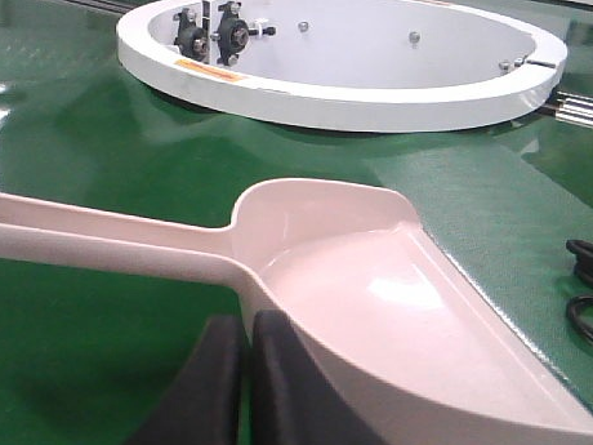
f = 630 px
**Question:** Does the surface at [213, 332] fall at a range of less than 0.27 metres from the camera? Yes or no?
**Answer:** Yes.

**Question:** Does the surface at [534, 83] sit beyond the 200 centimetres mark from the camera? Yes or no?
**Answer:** No.

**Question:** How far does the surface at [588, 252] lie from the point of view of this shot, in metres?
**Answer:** 0.437 metres.

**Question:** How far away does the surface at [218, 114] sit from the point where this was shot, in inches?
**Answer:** The depth is 25.7 inches.

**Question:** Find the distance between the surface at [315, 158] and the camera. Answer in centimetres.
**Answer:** Its depth is about 57.8 centimetres.

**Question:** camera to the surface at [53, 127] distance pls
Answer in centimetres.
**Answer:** Looks like 58.8 centimetres.

